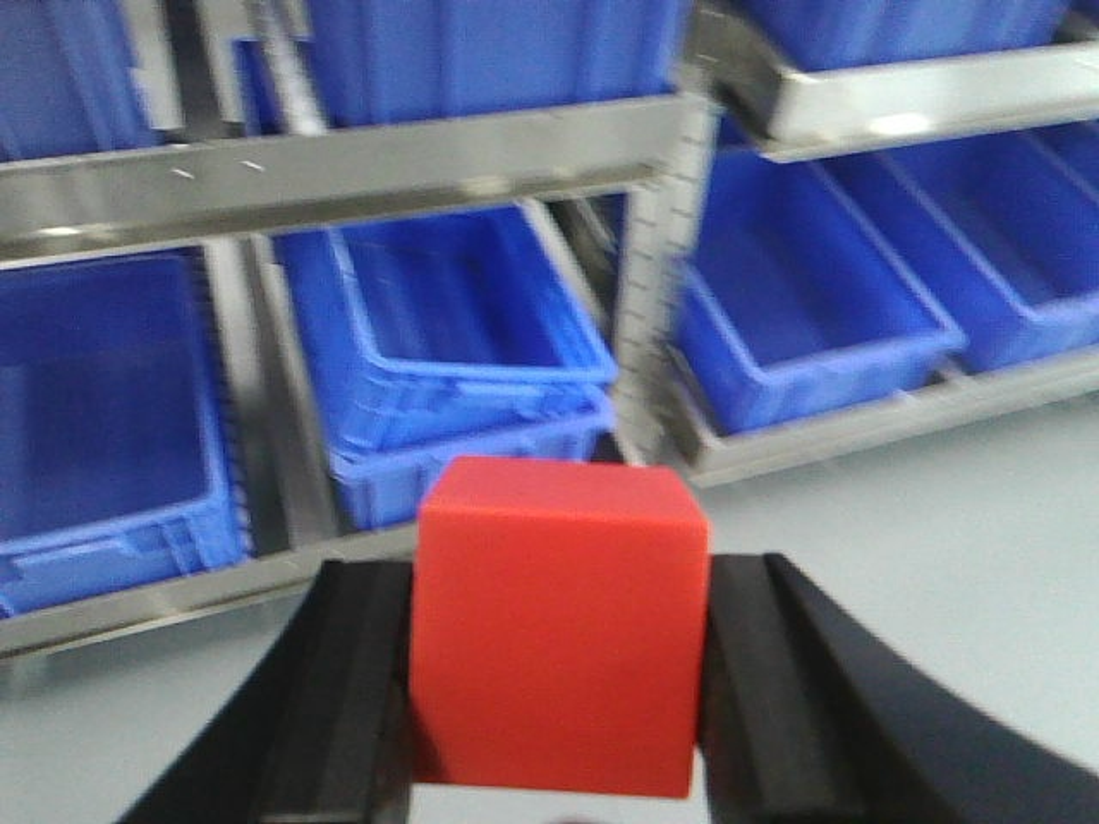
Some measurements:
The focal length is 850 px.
> If the camera pans right, does the blue bin at (121, 496) leave the frame earlier or later than whatever is at the centre right now?
Earlier.
> If the photo were rotated a quarter turn counterclockwise, would the blue bin at (121, 496) end up nearer the bottom or top?
Bottom.
